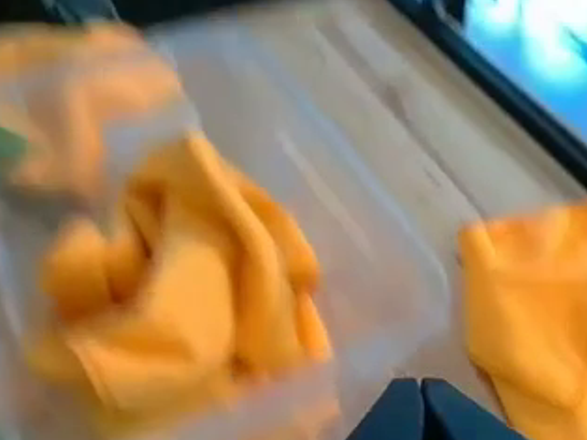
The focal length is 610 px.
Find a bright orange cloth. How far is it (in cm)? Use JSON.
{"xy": [180, 293], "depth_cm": 26.5}
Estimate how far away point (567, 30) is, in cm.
233.6
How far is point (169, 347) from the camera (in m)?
0.253
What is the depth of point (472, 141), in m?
0.545
